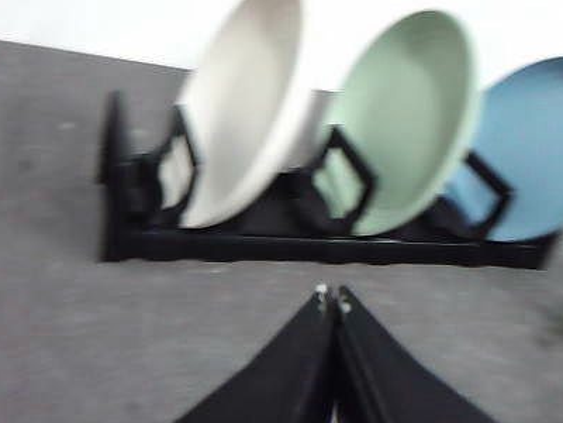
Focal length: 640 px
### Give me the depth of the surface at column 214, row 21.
79.8cm

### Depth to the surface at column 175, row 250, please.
47.7cm

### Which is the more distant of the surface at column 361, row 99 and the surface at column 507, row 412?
The surface at column 361, row 99

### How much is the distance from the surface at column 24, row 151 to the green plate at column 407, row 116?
32.9cm

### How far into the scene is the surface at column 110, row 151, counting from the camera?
49.4cm

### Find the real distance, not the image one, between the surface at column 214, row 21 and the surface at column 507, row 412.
57.5cm

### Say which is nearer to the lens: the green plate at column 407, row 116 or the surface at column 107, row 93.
The green plate at column 407, row 116

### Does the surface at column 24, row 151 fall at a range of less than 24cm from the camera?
No

